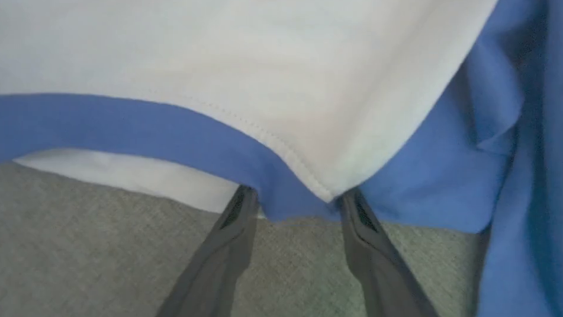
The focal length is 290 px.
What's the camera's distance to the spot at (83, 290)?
About 9.5 cm from the camera.

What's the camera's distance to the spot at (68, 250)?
About 9.6 cm from the camera.

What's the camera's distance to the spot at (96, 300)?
About 9.5 cm from the camera.

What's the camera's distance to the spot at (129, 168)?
About 10.3 cm from the camera.

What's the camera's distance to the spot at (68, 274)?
About 9.5 cm from the camera.

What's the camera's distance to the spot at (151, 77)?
About 10.9 cm from the camera.

